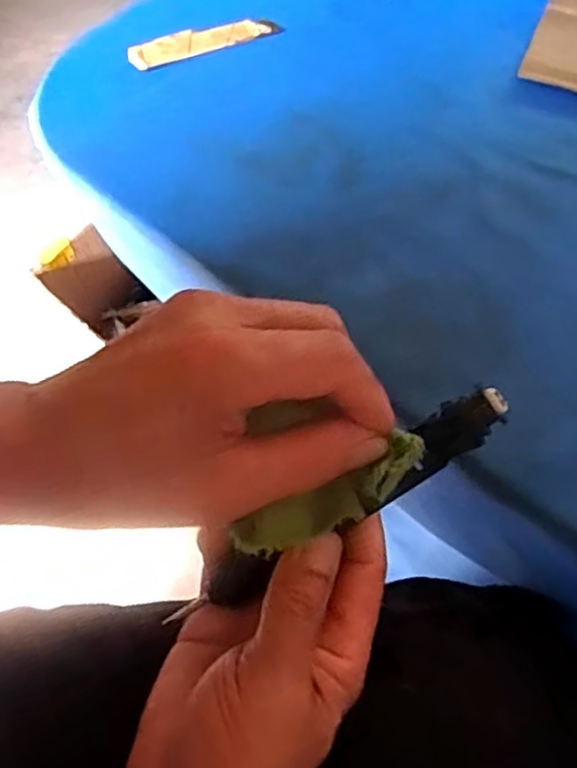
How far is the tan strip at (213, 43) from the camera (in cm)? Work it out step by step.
Endpoints: (128, 63), (274, 22)
Real size ~ 10.7 cm
Size in pixels = sqrt((274 - 128)**2 + (63 - 22)**2) = 152 px
Focal length ~ 700 px
Depth = focal length * real size / size in pixels = 700 * 10.7 / 152 = 49.3 cm
